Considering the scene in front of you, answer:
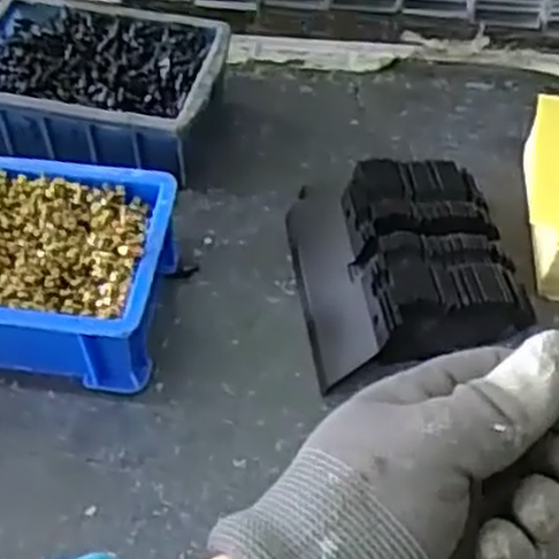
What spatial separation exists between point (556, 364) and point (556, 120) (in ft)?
0.806

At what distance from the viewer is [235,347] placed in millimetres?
442

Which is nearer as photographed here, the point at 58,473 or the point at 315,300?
the point at 58,473

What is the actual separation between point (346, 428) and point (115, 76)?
0.305 metres

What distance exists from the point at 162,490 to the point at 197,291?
0.374ft

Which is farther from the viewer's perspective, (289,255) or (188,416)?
(289,255)

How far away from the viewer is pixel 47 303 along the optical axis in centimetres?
39.9

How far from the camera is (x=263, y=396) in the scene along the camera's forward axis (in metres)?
0.424

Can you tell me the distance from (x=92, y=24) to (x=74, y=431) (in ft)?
0.836

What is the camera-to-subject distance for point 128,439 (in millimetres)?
408

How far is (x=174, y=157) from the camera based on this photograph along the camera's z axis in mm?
489

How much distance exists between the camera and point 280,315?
17.91 inches

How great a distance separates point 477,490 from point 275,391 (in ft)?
0.448

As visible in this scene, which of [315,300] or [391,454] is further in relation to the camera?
[315,300]

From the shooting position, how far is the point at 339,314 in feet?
1.434

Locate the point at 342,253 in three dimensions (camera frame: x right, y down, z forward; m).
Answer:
(0.032, -0.013, 0.463)

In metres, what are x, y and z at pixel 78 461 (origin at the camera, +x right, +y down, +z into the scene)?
(-0.090, 0.082, 0.400)

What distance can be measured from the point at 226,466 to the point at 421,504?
15.4 centimetres

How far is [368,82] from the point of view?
575mm

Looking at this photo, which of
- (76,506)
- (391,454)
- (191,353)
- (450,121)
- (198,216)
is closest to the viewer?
(391,454)

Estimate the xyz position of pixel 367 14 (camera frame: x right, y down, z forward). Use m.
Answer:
(0.061, -0.185, 0.626)

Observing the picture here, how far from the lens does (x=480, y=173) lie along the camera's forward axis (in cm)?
52.4

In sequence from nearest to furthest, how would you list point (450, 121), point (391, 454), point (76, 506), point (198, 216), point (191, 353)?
point (391, 454) < point (76, 506) < point (191, 353) < point (198, 216) < point (450, 121)
